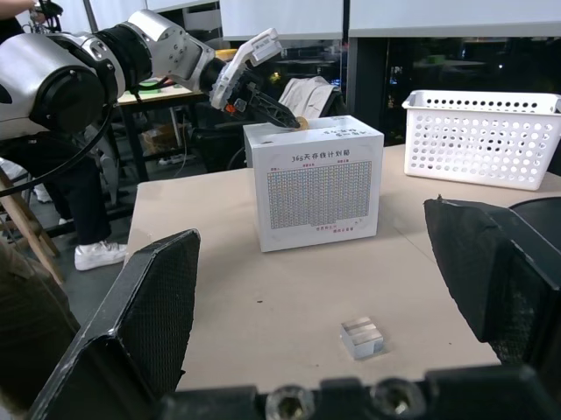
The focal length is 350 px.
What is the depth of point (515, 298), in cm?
6.4
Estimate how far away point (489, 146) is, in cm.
55.1
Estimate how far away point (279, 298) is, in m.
0.384
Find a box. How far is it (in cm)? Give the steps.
Pixel: (318, 174)
Edge pixels: (255, 188), (380, 171)
Size in the image = sqrt((380 - 255)^2 + (188 - 171)^2) = 126 px
True size ≈ 15.3 cm
Distance = focal length * true size / size in the image = 350 * 15.3 / 126 = 42.5 cm
